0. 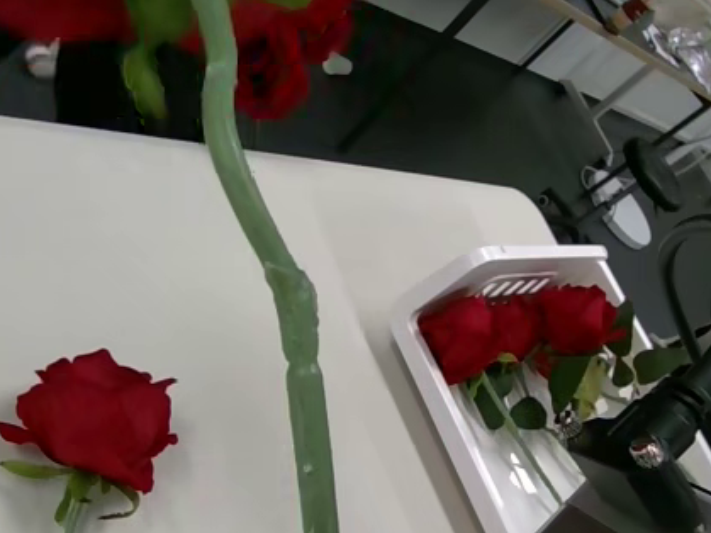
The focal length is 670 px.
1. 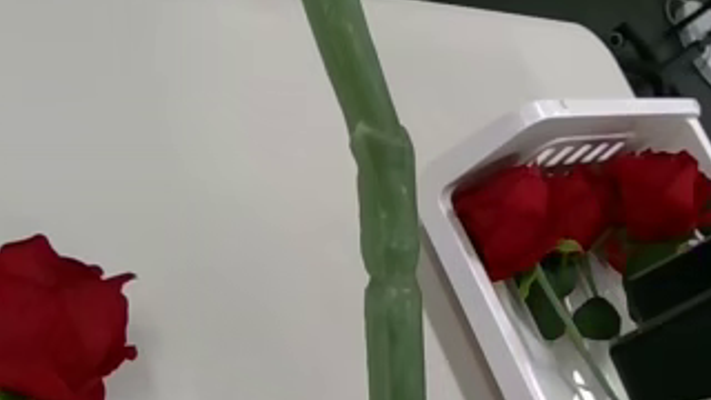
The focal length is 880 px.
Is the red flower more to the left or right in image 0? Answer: left
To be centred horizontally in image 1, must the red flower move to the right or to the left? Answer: right
